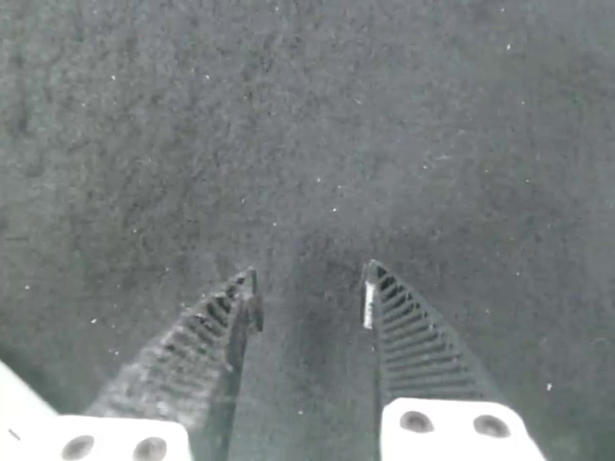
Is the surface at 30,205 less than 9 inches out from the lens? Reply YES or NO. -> YES.
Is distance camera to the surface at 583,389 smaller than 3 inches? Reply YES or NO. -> NO.
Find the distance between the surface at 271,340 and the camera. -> Roughly 5.8 inches.
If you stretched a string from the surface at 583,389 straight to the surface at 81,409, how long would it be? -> Roughly 6.5 inches.
